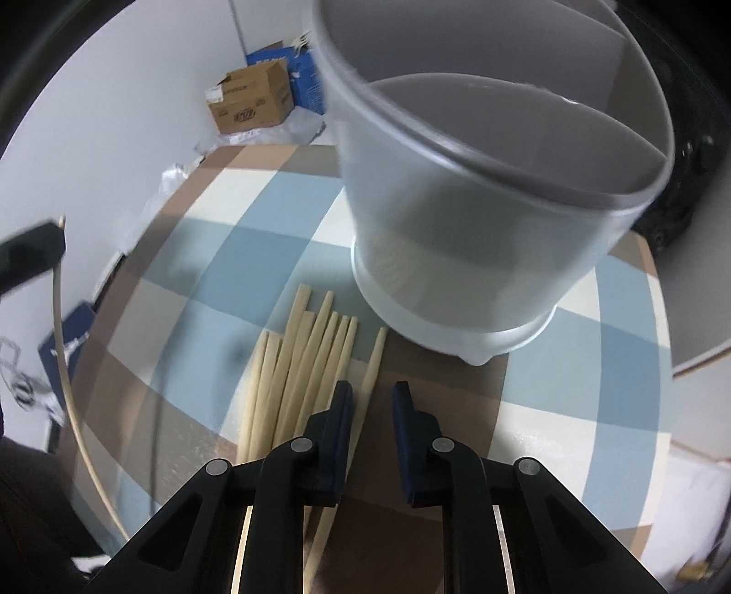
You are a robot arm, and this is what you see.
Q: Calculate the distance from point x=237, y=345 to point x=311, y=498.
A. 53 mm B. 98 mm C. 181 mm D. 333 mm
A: B
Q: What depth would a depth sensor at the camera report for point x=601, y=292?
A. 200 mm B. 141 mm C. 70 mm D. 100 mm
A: B
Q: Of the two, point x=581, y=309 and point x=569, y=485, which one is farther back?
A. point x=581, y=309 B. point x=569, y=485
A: A
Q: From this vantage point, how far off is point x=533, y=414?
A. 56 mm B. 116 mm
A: B
